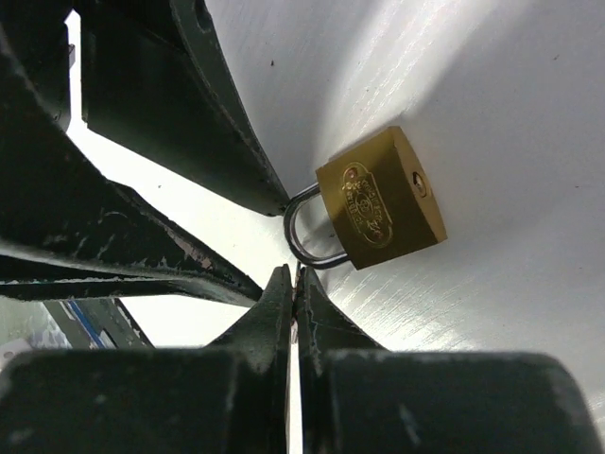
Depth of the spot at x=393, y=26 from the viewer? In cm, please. approximately 11.7 cm
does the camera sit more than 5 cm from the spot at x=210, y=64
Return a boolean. true
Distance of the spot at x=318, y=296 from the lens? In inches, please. approximately 4.3 in
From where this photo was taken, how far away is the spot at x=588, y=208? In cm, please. approximately 10.2 cm
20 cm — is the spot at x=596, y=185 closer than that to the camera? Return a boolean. true
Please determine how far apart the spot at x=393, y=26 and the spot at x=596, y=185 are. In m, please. approximately 0.068 m
